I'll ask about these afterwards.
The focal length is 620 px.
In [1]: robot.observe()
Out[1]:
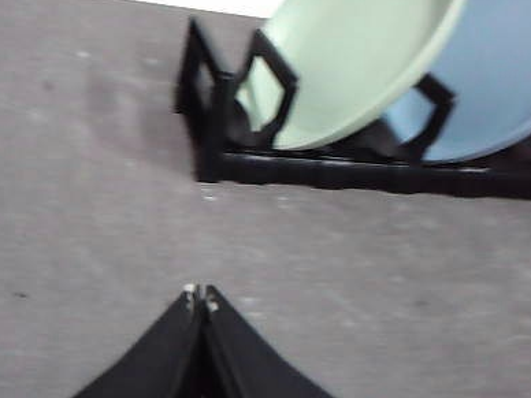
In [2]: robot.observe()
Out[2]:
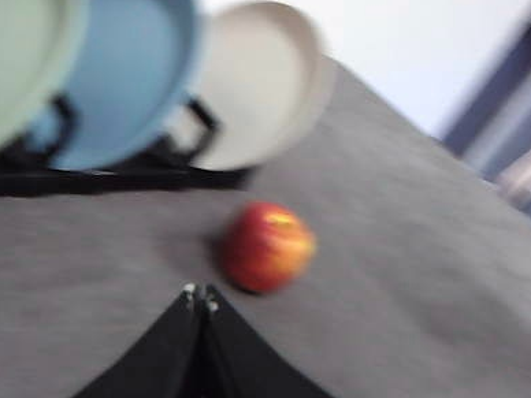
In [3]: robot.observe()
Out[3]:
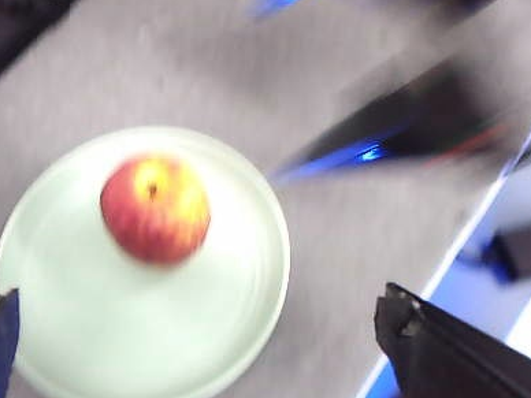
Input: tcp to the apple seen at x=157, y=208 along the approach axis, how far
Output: 23.4 cm in the pointing direction.
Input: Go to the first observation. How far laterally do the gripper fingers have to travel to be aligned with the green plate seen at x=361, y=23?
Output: 12.4 cm right to line up with the green plate seen at x=361, y=23.
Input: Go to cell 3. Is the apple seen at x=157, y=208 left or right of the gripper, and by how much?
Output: That's 2.7 cm left.
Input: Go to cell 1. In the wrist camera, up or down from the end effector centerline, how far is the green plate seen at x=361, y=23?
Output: Approximately 1.8 cm up.
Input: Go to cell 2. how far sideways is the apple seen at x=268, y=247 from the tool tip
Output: 5.6 cm right or so.
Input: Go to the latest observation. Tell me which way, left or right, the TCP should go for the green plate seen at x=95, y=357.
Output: Left.
